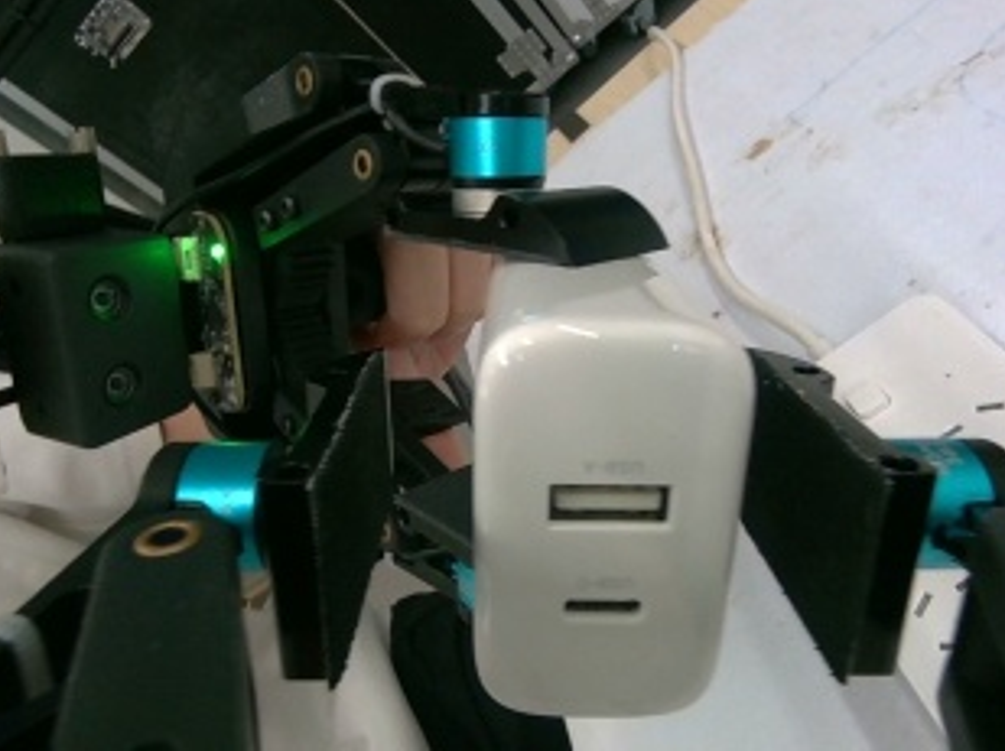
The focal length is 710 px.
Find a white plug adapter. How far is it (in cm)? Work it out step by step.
Position in the image: (616, 401)
Endpoints: (477, 484), (740, 491)
Span in the image = sqrt((740 - 477)**2 + (491 - 484)**2) = 263 px
True span ~ 3.1 cm
Depth = focal length * true span / span in the image = 710 * 3.1 / 263 = 8.4 cm
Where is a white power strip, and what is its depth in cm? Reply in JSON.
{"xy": [931, 382], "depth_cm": 24.2}
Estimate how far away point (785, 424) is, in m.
0.087
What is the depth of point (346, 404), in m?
0.085
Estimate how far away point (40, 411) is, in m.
0.154
